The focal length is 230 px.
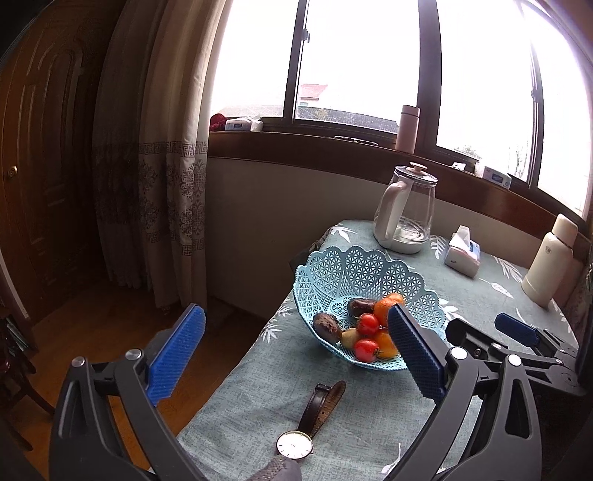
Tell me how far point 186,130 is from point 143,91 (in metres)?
0.417

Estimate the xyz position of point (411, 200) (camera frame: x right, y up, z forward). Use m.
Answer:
(0.267, 0.097, 0.468)

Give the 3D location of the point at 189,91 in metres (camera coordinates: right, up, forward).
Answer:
(-0.383, 0.553, 0.631)

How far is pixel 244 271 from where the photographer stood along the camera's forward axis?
1032 millimetres

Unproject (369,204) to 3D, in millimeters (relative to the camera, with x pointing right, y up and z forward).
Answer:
(248, 127, 718)

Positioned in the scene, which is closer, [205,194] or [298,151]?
[298,151]

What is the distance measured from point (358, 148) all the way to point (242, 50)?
722mm

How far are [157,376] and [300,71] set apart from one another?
100.4cm

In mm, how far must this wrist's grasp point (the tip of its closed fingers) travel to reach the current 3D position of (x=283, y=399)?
136

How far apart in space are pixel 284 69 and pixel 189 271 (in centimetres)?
95.5

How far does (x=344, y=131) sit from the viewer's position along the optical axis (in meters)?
0.758

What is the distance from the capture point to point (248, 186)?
859 millimetres

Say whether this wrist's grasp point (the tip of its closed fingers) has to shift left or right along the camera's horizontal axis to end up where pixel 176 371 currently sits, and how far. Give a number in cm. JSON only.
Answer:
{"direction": "left", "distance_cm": 4.9}

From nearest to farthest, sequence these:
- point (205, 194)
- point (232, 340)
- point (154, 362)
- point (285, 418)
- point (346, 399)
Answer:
point (154, 362)
point (285, 418)
point (346, 399)
point (205, 194)
point (232, 340)

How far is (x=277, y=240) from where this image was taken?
0.900 metres

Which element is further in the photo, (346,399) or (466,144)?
(466,144)

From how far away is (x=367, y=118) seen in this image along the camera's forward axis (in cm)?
75.6

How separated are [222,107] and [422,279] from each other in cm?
104.4

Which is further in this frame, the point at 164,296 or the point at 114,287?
the point at 114,287

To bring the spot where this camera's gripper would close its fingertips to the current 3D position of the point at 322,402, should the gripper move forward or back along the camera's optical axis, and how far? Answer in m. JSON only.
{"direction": "forward", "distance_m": 0.045}

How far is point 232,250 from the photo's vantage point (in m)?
1.006

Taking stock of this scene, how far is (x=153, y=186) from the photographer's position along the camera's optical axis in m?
0.821

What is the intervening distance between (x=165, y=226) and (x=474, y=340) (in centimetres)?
109.6

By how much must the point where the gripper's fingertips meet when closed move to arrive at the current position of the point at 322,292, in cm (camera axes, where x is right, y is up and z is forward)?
(4.0, -3.8, 19.4)

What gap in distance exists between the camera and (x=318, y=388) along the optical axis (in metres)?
0.196

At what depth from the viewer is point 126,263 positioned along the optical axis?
1.122 meters

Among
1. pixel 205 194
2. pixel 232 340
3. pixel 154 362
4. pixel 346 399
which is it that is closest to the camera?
pixel 154 362
